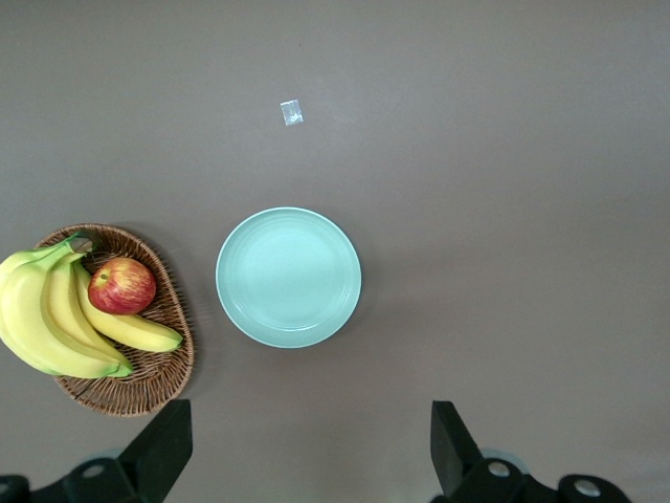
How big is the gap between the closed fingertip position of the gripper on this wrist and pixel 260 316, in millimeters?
429

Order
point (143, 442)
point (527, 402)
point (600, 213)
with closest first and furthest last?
point (143, 442)
point (600, 213)
point (527, 402)

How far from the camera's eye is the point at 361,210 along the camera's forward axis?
1.852 feet

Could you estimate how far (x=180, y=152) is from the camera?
1.786 ft

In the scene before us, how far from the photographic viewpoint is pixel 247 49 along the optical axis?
52.3 cm

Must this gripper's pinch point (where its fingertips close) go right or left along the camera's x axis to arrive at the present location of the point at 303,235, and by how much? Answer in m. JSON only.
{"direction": "left", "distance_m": 0.038}

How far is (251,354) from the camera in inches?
23.55

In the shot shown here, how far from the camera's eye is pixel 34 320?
0.467m

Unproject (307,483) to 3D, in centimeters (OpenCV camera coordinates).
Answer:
(-4.9, 36.0, 63.8)

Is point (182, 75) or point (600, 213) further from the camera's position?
point (600, 213)

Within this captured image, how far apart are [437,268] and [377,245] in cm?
9.3

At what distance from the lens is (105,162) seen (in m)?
0.544

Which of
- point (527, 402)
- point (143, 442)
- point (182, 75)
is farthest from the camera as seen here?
point (527, 402)

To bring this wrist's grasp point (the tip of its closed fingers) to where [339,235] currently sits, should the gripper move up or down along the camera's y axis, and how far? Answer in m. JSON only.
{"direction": "up", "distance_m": 0.090}

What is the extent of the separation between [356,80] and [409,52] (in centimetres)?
7.8

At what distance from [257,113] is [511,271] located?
41.9cm

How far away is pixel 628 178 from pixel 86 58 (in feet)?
2.461

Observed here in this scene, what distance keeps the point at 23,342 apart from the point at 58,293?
0.064 meters

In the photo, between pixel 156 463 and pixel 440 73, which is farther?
pixel 440 73

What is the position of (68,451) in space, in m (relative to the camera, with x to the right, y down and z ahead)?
(-0.415, 0.300, 0.618)

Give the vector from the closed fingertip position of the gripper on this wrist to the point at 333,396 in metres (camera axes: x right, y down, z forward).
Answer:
(0.003, 0.150, 0.449)

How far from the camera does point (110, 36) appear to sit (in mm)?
517

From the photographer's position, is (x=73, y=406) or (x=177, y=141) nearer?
(x=177, y=141)

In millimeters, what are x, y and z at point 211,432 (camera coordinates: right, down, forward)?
(-194, 270, 619)

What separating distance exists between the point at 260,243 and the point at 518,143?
0.381 meters

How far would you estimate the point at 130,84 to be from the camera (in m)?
0.527

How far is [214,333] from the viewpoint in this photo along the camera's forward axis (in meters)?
0.591
